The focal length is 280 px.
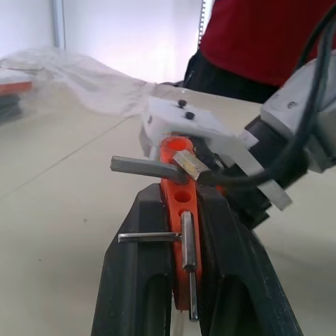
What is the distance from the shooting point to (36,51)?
574 mm

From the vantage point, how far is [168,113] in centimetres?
14.9

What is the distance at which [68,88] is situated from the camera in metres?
0.493

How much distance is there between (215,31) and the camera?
73.8cm

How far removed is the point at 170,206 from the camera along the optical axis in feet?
0.238

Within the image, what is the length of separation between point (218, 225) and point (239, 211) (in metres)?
0.120

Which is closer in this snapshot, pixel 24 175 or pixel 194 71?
pixel 24 175

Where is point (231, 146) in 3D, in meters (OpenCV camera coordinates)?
(0.034, -0.012, 0.153)

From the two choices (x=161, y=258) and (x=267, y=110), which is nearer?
(x=161, y=258)

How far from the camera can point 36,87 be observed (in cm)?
48.1

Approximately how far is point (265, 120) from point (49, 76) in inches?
16.35

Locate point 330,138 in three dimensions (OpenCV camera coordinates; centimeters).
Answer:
(9.5, -1.7, 16.8)

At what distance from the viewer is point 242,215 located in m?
0.183

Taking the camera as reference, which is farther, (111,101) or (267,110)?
(111,101)

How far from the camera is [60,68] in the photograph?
0.556 m

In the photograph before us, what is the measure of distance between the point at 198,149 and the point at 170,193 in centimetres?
6.9

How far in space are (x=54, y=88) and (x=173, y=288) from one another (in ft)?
1.632
